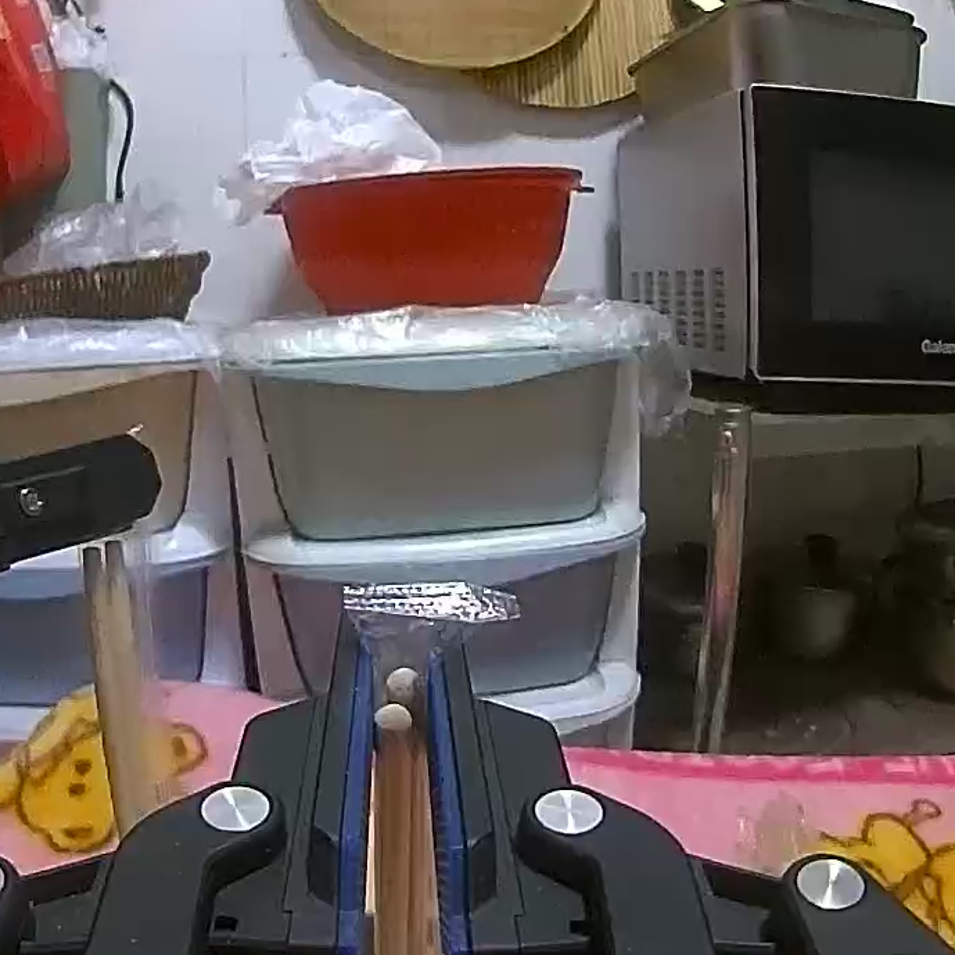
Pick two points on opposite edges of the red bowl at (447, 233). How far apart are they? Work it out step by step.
True span ≈ 24.0 cm
Edge pixels: (292, 246), (565, 231)
Apparent span = √((565 − 292)² + (246 − 231)²) = 273 px
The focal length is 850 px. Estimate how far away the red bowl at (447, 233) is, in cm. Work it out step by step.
Distance = focal length × true span / apparent span = 850 × 24.0 / 273 = 74.7 cm
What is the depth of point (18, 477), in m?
0.139
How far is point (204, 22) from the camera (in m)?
0.924
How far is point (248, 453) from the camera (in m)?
0.715
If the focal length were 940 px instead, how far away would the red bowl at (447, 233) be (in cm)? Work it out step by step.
Distance = focal length × true span / apparent span = 940 × 24.0 / 273 = 82.6 cm
